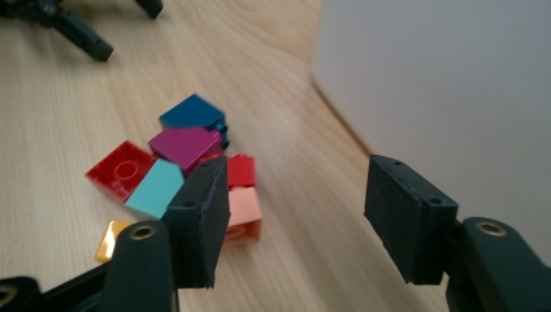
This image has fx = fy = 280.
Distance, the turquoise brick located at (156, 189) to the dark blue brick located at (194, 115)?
2 inches.
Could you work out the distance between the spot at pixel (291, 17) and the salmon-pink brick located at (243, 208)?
10 inches.
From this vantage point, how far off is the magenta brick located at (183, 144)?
7 inches.
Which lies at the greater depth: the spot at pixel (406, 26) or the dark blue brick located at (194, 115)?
The dark blue brick located at (194, 115).
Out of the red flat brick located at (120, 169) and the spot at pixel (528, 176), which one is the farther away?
The red flat brick located at (120, 169).
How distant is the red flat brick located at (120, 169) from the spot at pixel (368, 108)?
6 inches.
